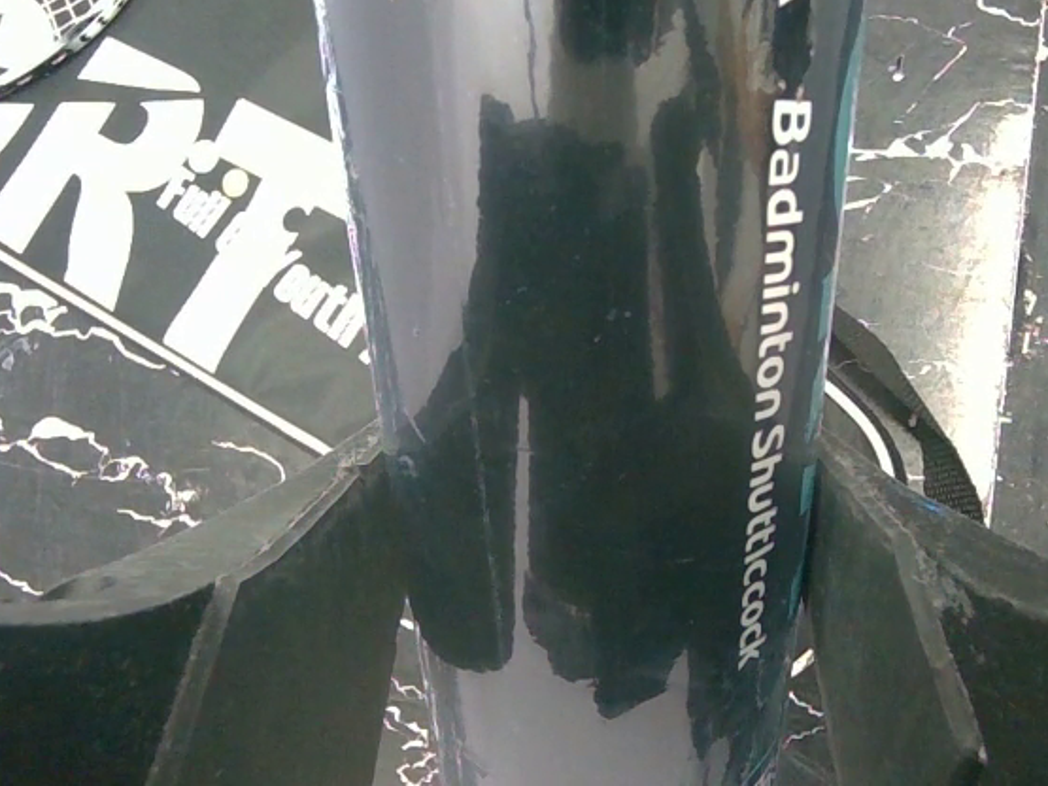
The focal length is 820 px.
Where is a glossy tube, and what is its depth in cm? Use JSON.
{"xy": [590, 31], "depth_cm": 7.5}
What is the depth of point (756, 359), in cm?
9.4
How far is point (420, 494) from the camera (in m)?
0.106
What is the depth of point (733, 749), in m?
0.121
